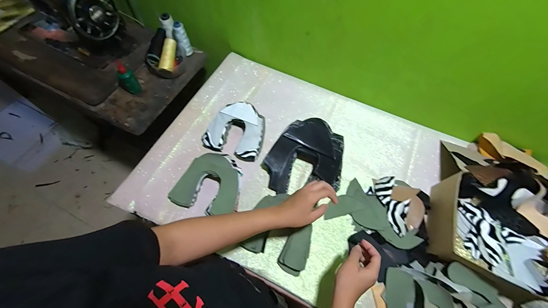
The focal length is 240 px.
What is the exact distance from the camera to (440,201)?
583 mm

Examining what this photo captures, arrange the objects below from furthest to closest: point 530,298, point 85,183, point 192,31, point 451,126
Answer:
point 85,183 > point 192,31 > point 451,126 > point 530,298

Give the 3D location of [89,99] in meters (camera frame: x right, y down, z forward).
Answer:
(-0.560, -0.165, 0.716)

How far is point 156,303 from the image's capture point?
0.628ft

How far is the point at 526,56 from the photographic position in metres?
0.497

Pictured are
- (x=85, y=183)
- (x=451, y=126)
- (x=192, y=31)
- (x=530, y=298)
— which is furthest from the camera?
(x=85, y=183)

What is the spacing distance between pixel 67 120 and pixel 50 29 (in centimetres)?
79.4

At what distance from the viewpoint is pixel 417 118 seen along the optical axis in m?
0.736

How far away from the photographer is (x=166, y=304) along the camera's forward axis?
0.194m

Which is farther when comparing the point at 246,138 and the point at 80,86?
the point at 80,86

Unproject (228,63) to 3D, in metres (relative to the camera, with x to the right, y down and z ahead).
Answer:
(-0.158, -0.312, 0.819)

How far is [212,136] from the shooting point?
66.9cm

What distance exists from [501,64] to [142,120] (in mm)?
935

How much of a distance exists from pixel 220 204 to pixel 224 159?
0.113m

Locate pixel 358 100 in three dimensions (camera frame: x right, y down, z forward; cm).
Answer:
(28.2, -18.0, 79.5)

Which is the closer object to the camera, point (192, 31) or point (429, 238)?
point (429, 238)

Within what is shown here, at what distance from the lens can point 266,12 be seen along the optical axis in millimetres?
728

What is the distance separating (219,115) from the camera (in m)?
0.683

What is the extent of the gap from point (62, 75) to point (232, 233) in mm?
789

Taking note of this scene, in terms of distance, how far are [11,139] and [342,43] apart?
1925 mm

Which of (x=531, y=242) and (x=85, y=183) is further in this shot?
(x=85, y=183)

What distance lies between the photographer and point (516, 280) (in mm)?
479

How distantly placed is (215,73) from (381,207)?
0.660 m
